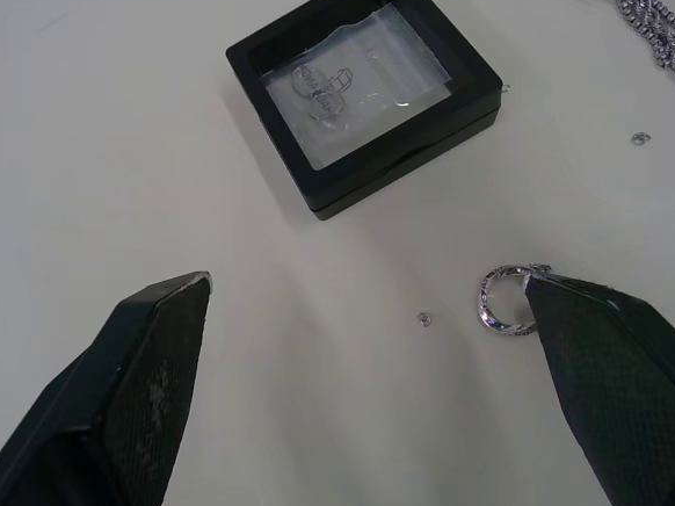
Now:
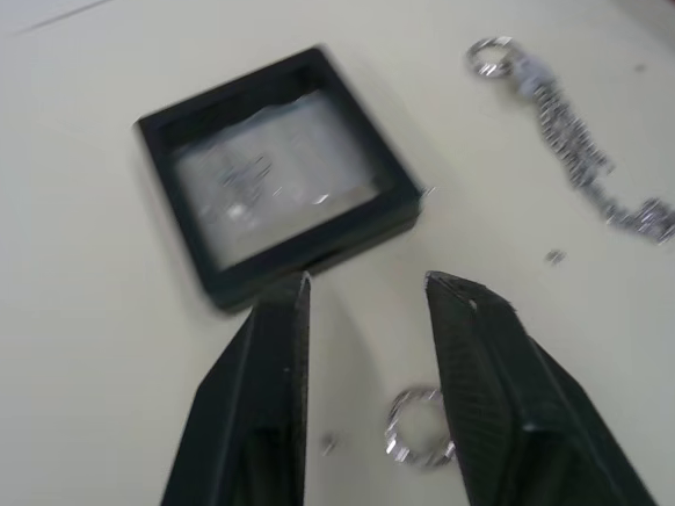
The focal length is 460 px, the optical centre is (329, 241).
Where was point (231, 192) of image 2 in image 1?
[317, 106]
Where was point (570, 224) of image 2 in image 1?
[657, 105]
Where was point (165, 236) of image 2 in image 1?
[261, 151]
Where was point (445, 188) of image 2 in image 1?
[524, 83]
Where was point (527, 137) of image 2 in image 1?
[608, 24]
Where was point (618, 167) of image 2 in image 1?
out of view
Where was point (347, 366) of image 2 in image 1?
[438, 250]
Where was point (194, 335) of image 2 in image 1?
[296, 234]
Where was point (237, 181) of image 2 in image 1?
[321, 96]
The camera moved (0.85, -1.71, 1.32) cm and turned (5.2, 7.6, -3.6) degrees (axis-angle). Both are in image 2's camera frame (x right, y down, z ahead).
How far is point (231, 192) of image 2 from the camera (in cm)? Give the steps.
In image 1: (317, 106)
Lens distortion: small
Corrected for the turn = (317, 106) rotated by (-5.2, -7.6, 3.6) degrees = (263, 147)
Disparity in y = 147 - 192 = -45 px
Pixels from centre = 147 - 241 = -94 px
Depth = (focal length × move down - pixels from centre × move ahead) / disparity = (460 × (-1.71) - (-94) × 1.32) / (-45) = (-786.6 - (-124.08)) / (-45) = -662.52 / (-45) = 14.7 cm
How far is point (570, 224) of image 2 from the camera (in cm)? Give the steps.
In image 1: (657, 105)
Lens distortion: small
Corrected for the turn = (657, 105) rotated by (-5.2, -7.6, 3.6) degrees = (573, 175)
Disparity in y = 175 - 224 = -49 px
Pixels from centre = 175 - 241 = -66 px
Depth = (focal length × move down - pixels from centre × move ahead) / disparity = (460 × (-1.71) - (-66) × 1.32) / (-49) = (-786.6 - (-87.12)) / (-49) = -699.48 / (-49) = 14.3 cm
